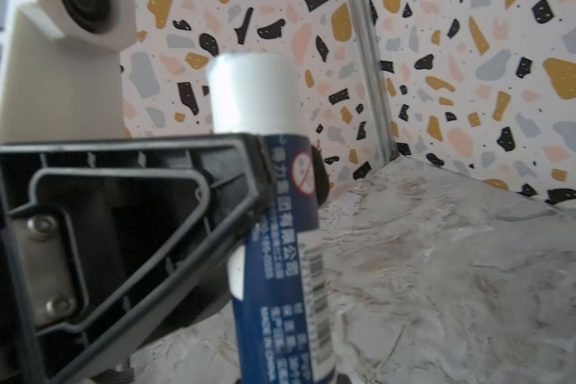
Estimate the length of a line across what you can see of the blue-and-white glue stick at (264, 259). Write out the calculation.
Actual span ~ 2.2 cm
Endpoints: (228, 263), (321, 253)
Span in pixels = sqrt((321 - 228)**2 + (263 - 253)**2) = 94 px
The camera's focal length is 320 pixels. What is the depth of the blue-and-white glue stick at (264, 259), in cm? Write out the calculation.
Depth = focal length * actual span / span in pixels = 320 * 2.2 / 94 = 7.5 cm
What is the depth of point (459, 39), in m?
0.53
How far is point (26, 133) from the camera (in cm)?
11.6
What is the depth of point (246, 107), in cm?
7.5
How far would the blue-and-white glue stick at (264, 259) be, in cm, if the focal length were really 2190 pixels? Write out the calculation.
Depth = focal length * actual span / span in pixels = 2190 * 2.2 / 94 = 51.3 cm
